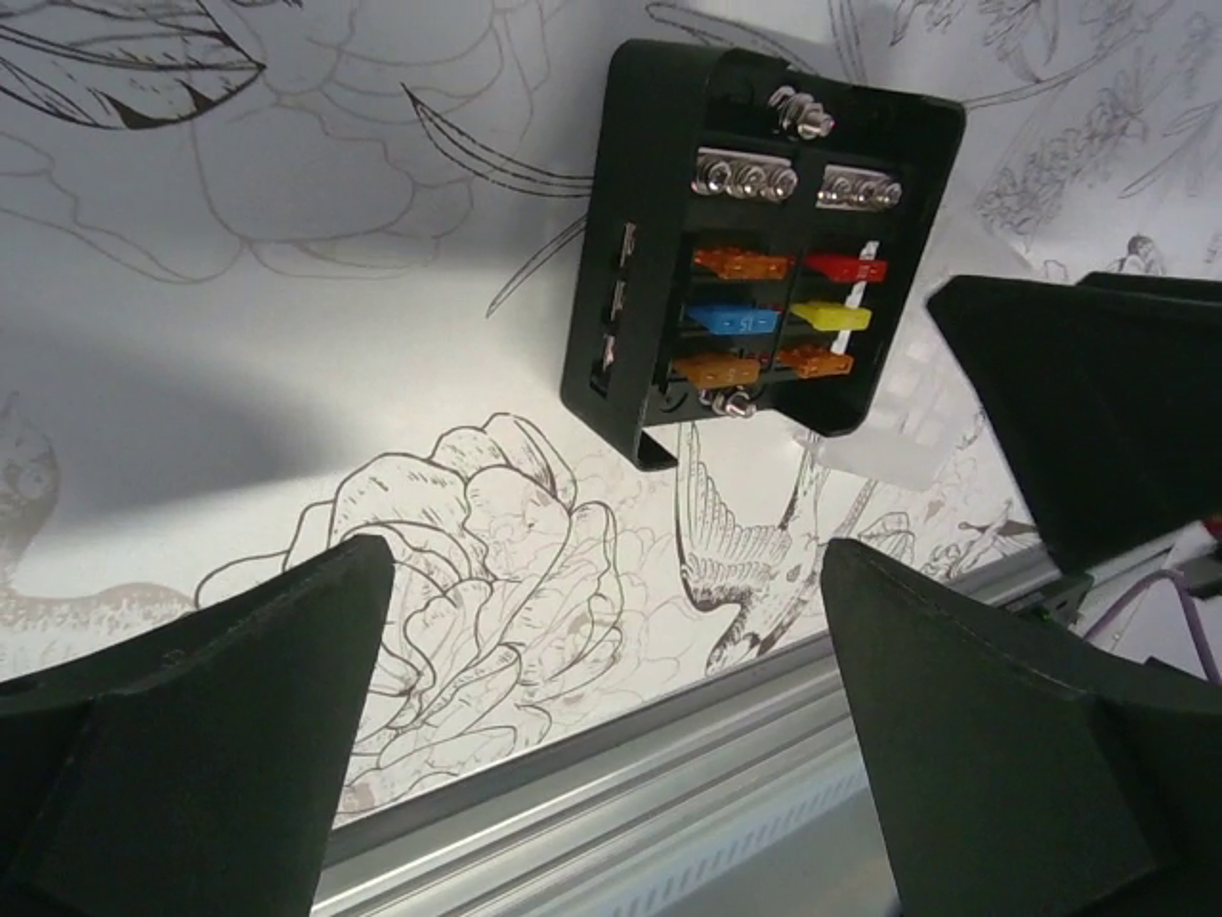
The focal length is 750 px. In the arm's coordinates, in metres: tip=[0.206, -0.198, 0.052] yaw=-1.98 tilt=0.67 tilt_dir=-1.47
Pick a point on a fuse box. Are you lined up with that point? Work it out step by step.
Fuse box: at (764, 268)
Spot straight below the gripper: (474, 447)
Offset right in the picture ~ 0.062 m
Offset up in the picture ~ 0.041 m
Picture right, in the arm's axes = (cos(yaw), sin(yaw)) = (cos(-1.98), sin(-1.98)) = (-0.398, -0.917)
Picture up, in the arm's axes = (-sin(yaw), cos(yaw)) = (0.917, -0.398)
Move = offset right * picture right + offset up * picture up = 0.062 * (-0.398, -0.917) + 0.041 * (0.917, -0.398) = (0.013, -0.073) m
Goal = tip + move = (0.206, -0.198) + (0.013, -0.073) = (0.219, -0.271) m
Length of the move = sqrt(0.013**2 + (-0.073)**2) = 0.074 m
Lined up (within 0.02 m)? 0.074 >= 0.02, so no
